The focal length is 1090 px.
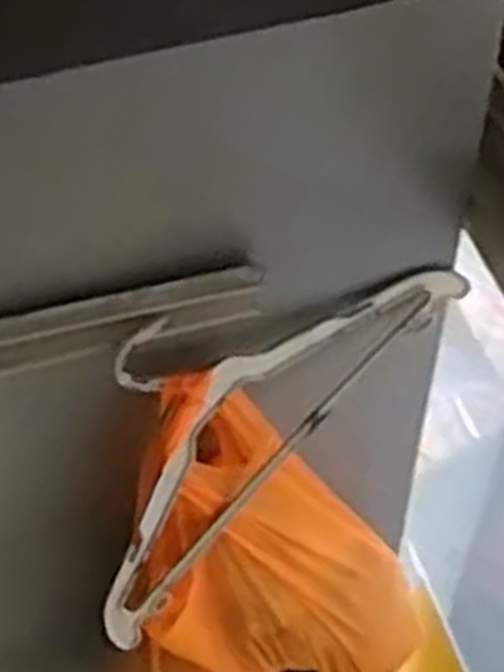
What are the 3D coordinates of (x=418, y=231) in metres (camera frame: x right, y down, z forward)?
(0.147, -0.093, 0.962)

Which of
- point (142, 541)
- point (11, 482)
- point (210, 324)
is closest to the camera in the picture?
point (210, 324)

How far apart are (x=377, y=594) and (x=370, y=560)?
1.75 inches

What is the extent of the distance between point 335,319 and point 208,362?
11.1cm

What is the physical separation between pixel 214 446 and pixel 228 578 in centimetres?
11.6

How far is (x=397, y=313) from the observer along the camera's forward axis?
0.89m

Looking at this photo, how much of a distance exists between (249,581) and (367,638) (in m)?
0.18

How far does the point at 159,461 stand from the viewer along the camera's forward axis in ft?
2.86

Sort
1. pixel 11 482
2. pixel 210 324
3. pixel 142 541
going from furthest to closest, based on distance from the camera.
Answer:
pixel 11 482 → pixel 142 541 → pixel 210 324

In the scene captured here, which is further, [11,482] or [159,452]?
[11,482]

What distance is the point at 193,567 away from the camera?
93.1 cm

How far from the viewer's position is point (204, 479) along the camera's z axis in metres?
0.94

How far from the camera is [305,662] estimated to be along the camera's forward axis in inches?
42.23

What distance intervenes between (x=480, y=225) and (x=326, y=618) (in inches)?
16.83

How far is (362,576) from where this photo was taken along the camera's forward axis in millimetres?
1042

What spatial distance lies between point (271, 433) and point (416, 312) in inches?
6.33

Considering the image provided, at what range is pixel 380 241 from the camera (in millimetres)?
970

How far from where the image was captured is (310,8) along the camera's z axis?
0.66 metres

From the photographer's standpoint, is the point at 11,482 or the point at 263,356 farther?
the point at 11,482

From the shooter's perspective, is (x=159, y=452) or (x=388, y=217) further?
(x=388, y=217)

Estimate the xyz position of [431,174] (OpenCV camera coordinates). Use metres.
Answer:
(0.159, -0.143, 0.958)

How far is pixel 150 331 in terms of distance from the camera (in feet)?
2.63

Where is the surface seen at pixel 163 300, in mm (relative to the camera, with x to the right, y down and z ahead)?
(-63, -26, 780)
